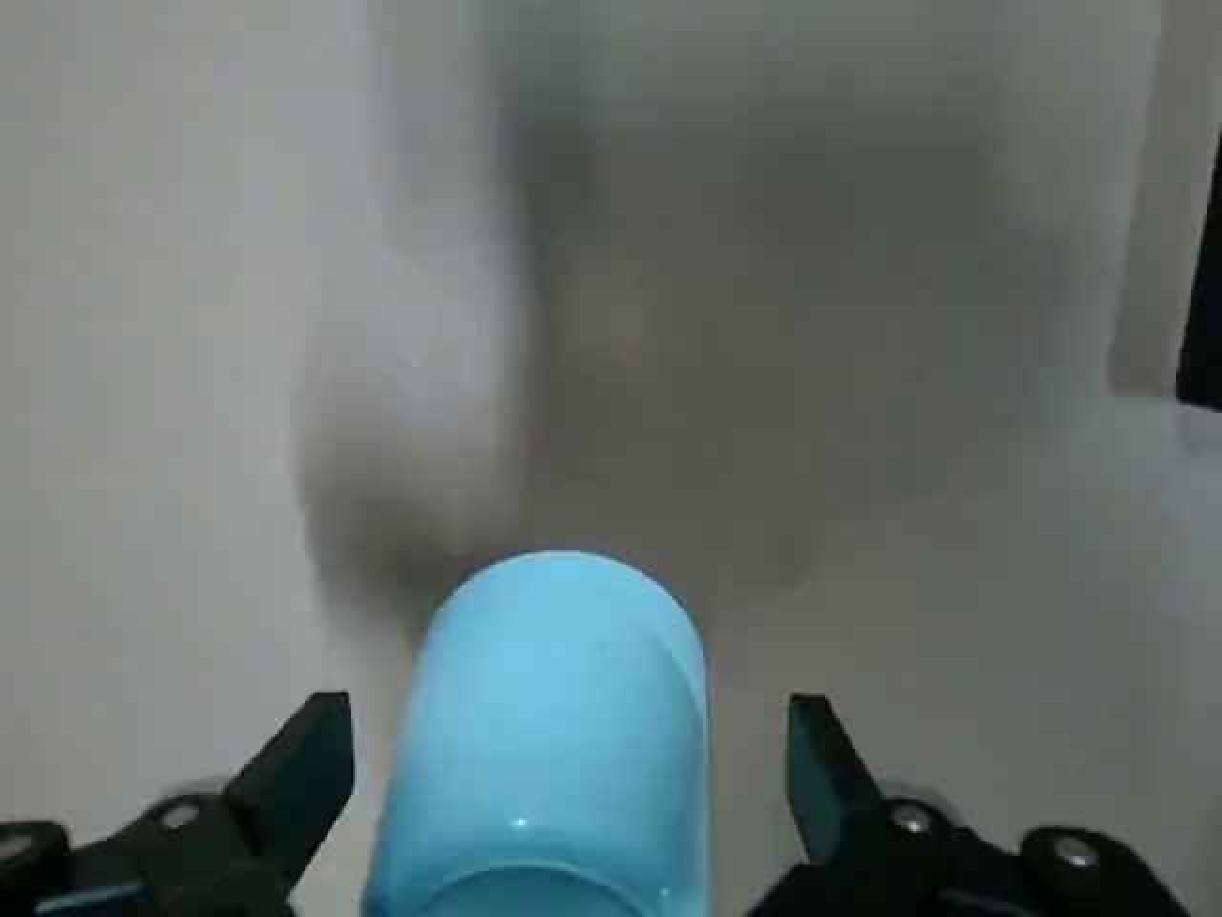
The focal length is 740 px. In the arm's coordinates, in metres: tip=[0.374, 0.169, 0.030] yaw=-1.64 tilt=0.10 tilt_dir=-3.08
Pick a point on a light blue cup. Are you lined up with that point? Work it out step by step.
Light blue cup: pixel (543, 736)
Spot straight below the gripper: (575, 709)
Gap right in the image ≈ -0.004 m
Gap up in the image ≈ 0.012 m, ignoring height (the point only appears below the landing spot because of the viewpoint)
Image right, in the arm's axes = (cos(yaw), sin(yaw)) = (cos(-1.64), sin(-1.64)) = (-0.069, -0.998)
Image up, in the arm's axes = (-sin(yaw), cos(yaw)) = (0.998, -0.069)
Move = gap right · image right + gap up · image up = -0.004 · (-0.069, -0.998) + 0.012 · (0.998, -0.069) = (0.012, 0.003) m
New position = tip + move = (0.374, 0.169) + (0.012, 0.003) = (0.386, 0.172) m
Length of the move = √(0.012² + 0.003²) = 0.012 m
Lined up (within 0.02 m)? 0.012 < 0.02, so yes
